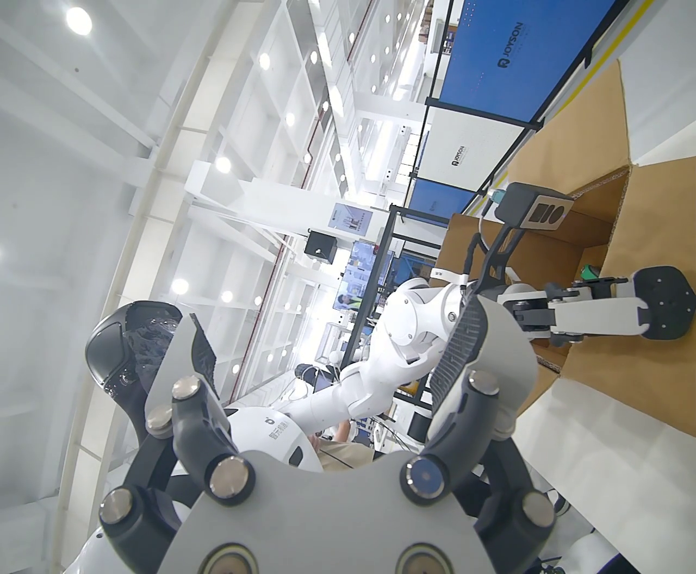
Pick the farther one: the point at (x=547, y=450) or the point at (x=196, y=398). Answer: the point at (x=547, y=450)
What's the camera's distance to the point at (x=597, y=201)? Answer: 33.2cm
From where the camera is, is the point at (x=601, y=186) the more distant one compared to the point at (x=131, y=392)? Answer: no
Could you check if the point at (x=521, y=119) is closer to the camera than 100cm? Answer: no
